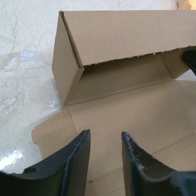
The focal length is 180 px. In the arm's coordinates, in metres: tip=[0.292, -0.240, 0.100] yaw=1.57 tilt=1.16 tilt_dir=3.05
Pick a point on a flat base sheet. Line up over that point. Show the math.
Flat base sheet: pixel (149, 108)
Where the gripper would land: (93, 144)
Error right in the picture ≈ 0.079 m
Error up in the picture ≈ 0.053 m
Picture right, in the arm's axes = (cos(yaw), sin(yaw)) = (cos(1.57), sin(1.57)) = (0.001, 1.000)
Picture up, in the arm's axes = (-sin(yaw), cos(yaw)) = (-1.000, 0.001)
Move = error right · picture right + error up · picture up = 0.079 · (0.001, 1.000) + 0.053 · (-1.000, 0.001) = (-0.053, 0.079) m
New position = tip + move = (0.292, -0.240) + (-0.053, 0.079) = (0.239, -0.161) m
Length of the move = √((-0.053)² + 0.079²) = 0.095 m
Lined up to begin with (within 0.02 m)? 0.095 ≥ 0.02, so no
